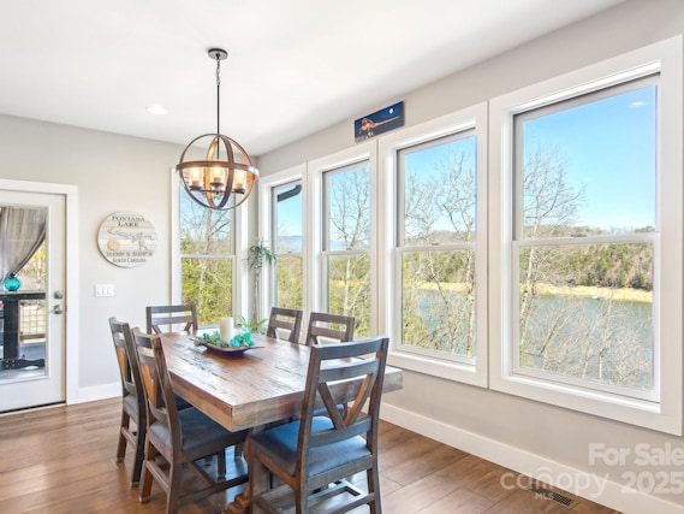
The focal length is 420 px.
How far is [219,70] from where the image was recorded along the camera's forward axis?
309 cm

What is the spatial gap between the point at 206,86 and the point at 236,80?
0.28 m

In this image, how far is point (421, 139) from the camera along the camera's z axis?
349 cm

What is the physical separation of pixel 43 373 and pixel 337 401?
11.8 ft

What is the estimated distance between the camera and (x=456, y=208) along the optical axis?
3344 millimetres

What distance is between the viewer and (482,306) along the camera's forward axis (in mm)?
2987

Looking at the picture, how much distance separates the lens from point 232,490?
2.52 m

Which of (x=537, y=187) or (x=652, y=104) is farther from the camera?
(x=537, y=187)

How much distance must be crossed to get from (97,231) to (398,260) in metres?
3.11

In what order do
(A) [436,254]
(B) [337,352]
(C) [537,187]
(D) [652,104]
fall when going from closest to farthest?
(B) [337,352] < (D) [652,104] < (C) [537,187] < (A) [436,254]

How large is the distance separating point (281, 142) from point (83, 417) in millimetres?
3436

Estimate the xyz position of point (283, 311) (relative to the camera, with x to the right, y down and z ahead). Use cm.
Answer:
(-48, 44, 343)

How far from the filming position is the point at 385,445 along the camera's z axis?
3167 mm

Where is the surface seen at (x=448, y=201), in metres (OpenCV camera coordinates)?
(0.85, -0.44, 3.41)

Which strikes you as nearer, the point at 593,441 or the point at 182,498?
the point at 182,498

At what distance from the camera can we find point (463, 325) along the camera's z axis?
10.8 feet

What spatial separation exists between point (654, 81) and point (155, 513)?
359cm

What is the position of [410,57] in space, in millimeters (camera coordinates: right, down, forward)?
(473, -1384, 2949)

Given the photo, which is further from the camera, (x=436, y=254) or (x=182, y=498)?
(x=436, y=254)

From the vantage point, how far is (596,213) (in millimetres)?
2597

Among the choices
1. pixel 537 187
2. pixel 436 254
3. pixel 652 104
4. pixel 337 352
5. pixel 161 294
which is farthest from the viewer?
pixel 161 294

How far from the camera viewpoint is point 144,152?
183 inches

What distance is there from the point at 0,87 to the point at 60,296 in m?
1.93
